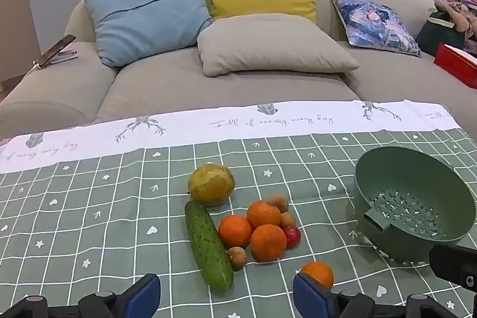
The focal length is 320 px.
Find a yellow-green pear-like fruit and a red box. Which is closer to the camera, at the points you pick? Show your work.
Yellow-green pear-like fruit: pixel (211, 184), depth ≈ 45.0 cm
Red box: pixel (466, 68), depth ≈ 86.6 cm
Compare the depths: 45.0 < 86.6
Closer to the camera: yellow-green pear-like fruit
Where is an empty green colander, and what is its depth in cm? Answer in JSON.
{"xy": [415, 204], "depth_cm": 46.6}
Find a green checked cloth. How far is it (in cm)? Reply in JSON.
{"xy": [75, 226], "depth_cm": 46.1}
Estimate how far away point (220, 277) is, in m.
0.356
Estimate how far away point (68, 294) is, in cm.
37.0
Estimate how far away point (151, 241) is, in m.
0.433
